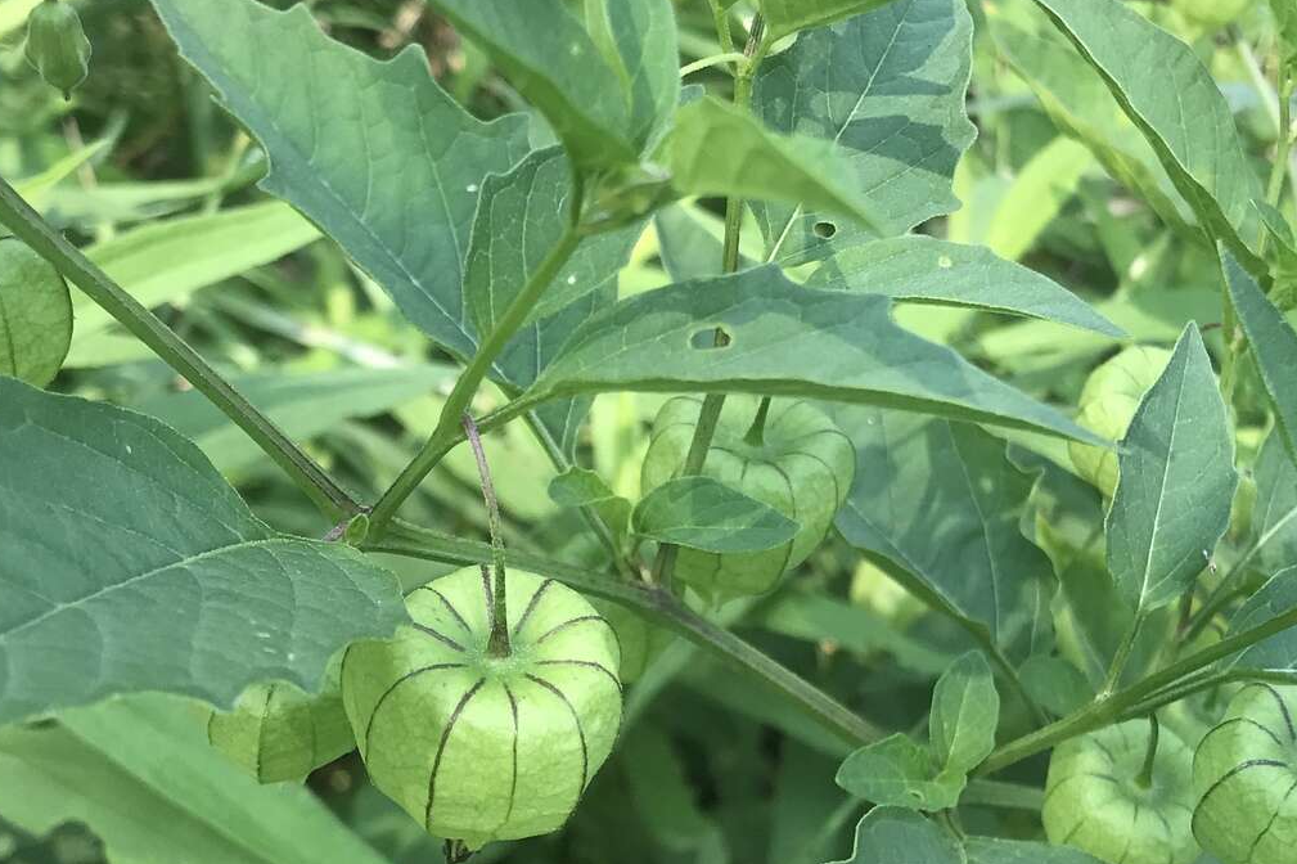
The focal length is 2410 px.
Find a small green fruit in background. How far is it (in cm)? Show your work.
Pixel: (486, 707)
Edges: (363, 757), (618, 652)
Size in the image = sqrt((618 - 363)^2 + (757 - 652)^2) = 276 px
True size: about 2.8 cm
Depth = focal length * true size / size in the image = 2410 * 2.8 / 276 = 24.4 cm
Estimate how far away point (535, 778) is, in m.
0.238
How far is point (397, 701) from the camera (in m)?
0.241
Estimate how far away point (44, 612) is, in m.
0.208
